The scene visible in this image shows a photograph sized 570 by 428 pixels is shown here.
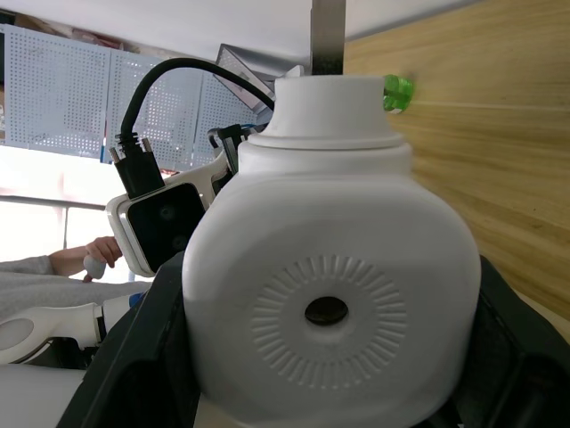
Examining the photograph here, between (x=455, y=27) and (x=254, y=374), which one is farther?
(x=455, y=27)

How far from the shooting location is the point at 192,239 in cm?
6.6

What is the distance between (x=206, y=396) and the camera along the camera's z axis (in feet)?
0.235

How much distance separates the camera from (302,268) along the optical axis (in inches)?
2.51

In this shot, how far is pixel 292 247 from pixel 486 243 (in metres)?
0.303

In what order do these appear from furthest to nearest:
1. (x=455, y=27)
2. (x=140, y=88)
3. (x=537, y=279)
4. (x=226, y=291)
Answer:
(x=455, y=27), (x=537, y=279), (x=140, y=88), (x=226, y=291)

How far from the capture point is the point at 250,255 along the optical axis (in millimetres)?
62

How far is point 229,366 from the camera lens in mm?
69

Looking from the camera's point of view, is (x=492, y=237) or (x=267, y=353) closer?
(x=267, y=353)

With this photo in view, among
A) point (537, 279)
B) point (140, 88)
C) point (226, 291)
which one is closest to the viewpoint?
point (226, 291)

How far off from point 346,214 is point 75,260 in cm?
96.7

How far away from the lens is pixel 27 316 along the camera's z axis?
0.326 meters

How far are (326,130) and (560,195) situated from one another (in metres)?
0.272

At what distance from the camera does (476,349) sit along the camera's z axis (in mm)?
67

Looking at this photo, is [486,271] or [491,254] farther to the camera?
[491,254]

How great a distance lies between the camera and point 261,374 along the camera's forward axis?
0.070 metres

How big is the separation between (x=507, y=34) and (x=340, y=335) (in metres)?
0.374

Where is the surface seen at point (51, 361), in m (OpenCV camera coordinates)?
(-0.203, 0.128, 0.300)

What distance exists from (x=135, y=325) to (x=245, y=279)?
22 mm

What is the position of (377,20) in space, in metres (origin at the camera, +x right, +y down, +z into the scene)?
(0.148, -0.307, 0.545)

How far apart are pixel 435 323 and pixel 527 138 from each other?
11.42 inches

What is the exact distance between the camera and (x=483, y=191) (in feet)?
1.038

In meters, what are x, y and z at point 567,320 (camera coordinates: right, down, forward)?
(0.198, 0.074, 0.239)
